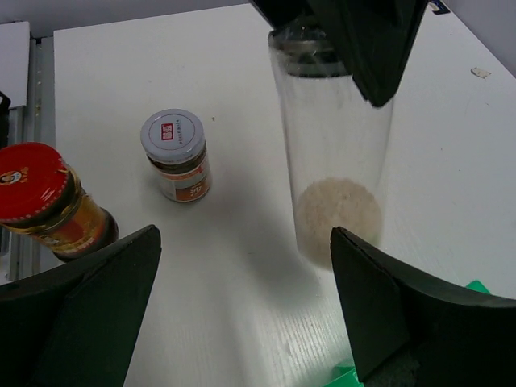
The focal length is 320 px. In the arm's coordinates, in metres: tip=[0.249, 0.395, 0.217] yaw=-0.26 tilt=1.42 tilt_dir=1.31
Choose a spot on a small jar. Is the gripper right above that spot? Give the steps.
Small jar: at (172, 133)
Where the gripper would land: (240, 313)
Gap right in the image ≈ -0.072 m
Gap up in the image ≈ 0.146 m
Image right, in the arm's axes = (cos(yaw), sin(yaw)) = (cos(-0.26), sin(-0.26)) = (0.966, -0.257)
Image up, in the arm's axes = (-sin(yaw), cos(yaw)) = (0.257, 0.966)
Move = gap right × image right + gap up × image up = -0.072 × (0.966, -0.257) + 0.146 × (0.257, 0.966) = (-0.032, 0.160) m
Goal = tip + move = (0.249, 0.395) + (-0.032, 0.160) = (0.217, 0.555) m
Distance to move = √((-0.032)² + 0.160²) = 0.163 m
Lined up (within 0.02 m)? 0.163 ≥ 0.02, so no
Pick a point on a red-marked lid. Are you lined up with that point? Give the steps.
Red-marked lid: at (33, 168)
Where the gripper would land: (240, 313)
Gap right in the image ≈ -0.158 m
Gap up in the image ≈ 0.074 m
Image right, in the arm's axes = (cos(yaw), sin(yaw)) = (cos(-0.26), sin(-0.26)) = (0.966, -0.257)
Image up, in the arm's axes = (-sin(yaw), cos(yaw)) = (0.257, 0.966)
Move = gap right × image right + gap up × image up = -0.158 × (0.966, -0.257) + 0.074 × (0.257, 0.966) = (-0.134, 0.112) m
Goal = tip + move = (0.249, 0.395) + (-0.134, 0.112) = (0.115, 0.507) m
Distance to move = √((-0.134)² + 0.112²) = 0.175 m
Lined up (within 0.02 m)? 0.175 ≥ 0.02, so no
